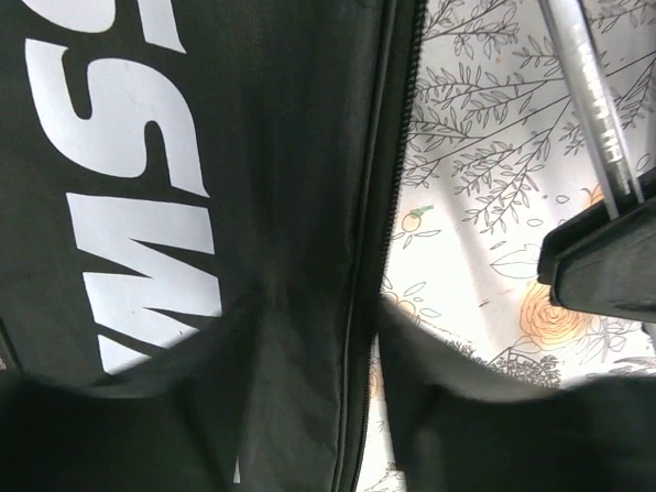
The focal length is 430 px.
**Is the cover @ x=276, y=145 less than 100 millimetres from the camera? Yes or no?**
no

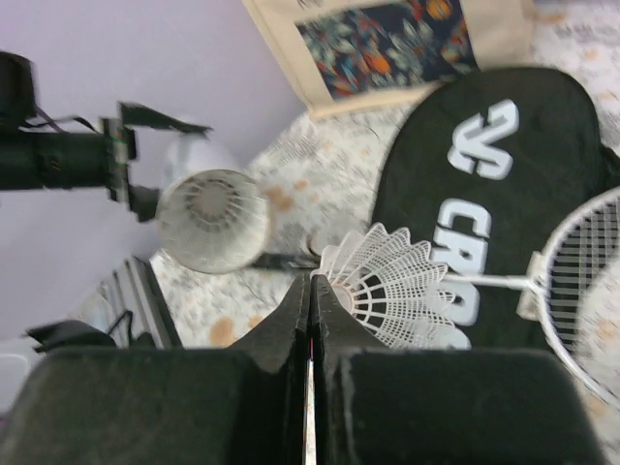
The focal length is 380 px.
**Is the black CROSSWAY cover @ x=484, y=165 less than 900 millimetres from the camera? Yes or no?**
yes

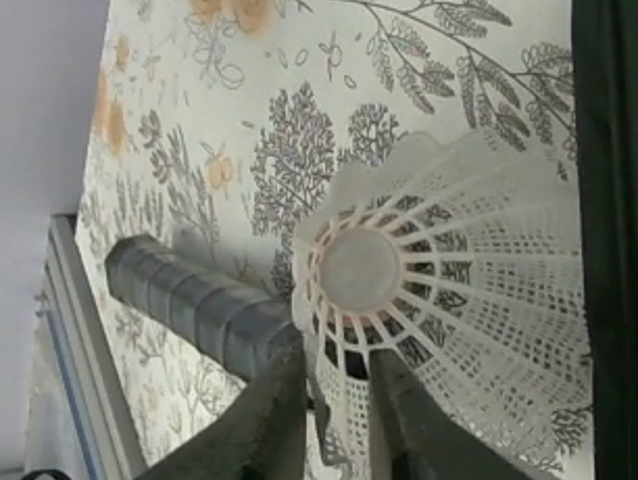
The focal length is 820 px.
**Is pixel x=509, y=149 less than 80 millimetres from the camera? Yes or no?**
no

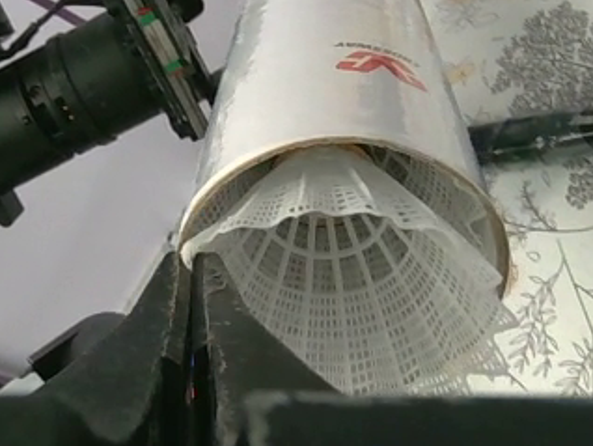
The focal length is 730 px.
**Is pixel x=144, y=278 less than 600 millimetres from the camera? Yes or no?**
no

